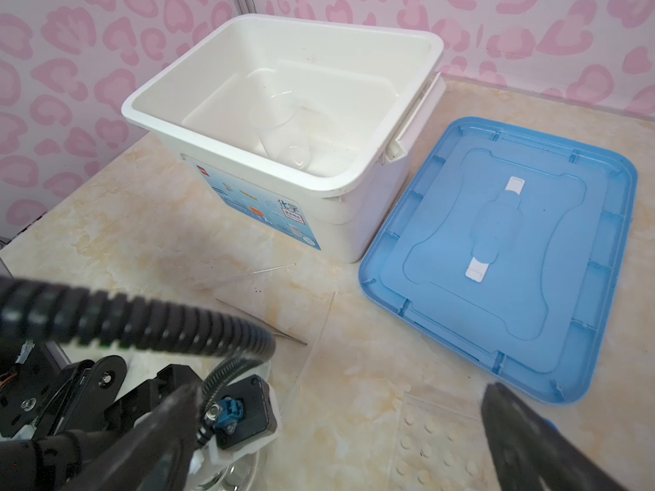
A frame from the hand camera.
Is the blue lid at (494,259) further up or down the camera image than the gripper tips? up
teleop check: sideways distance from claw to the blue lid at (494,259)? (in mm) 189 millimetres right
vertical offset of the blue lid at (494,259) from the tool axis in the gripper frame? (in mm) 95 millimetres down
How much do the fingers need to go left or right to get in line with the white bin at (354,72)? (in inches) 1.0 inches right
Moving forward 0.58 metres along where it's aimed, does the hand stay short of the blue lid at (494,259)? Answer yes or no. no
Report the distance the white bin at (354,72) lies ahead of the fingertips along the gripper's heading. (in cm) 38.4 centimetres
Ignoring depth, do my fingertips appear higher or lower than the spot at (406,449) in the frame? higher
